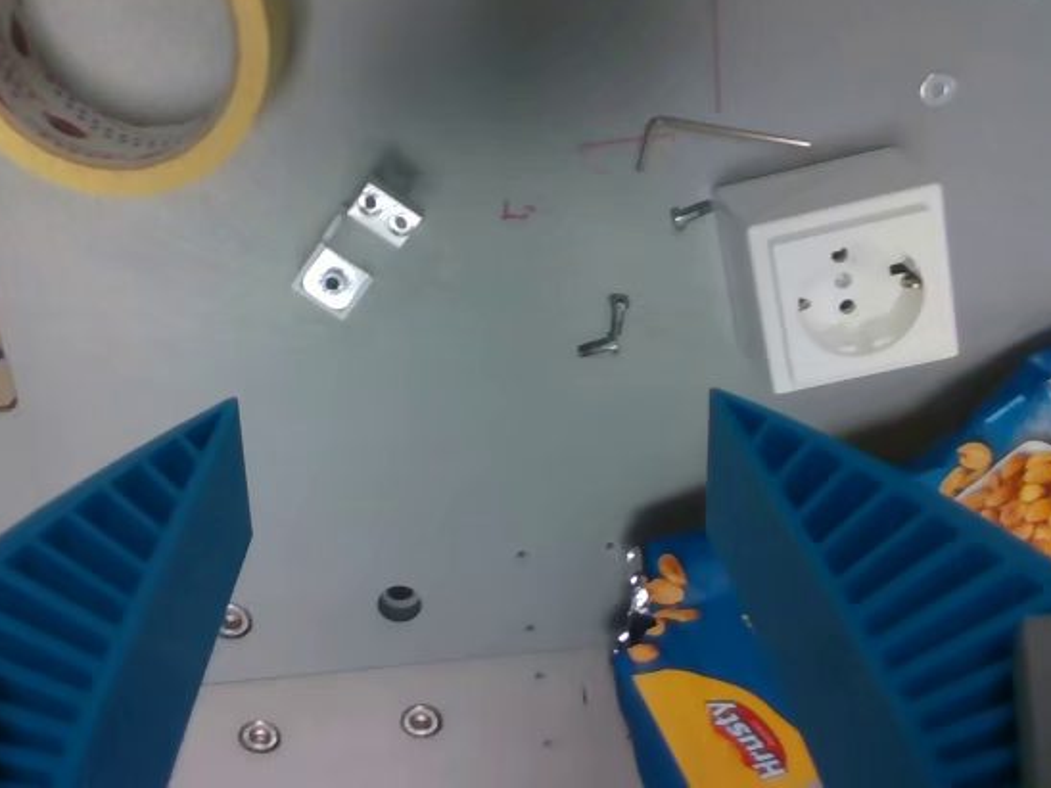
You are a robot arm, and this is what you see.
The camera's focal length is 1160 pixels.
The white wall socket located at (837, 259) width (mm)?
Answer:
I'd say 71 millimeters.
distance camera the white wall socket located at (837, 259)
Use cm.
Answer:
The camera is 38.8 centimeters from the white wall socket located at (837, 259).
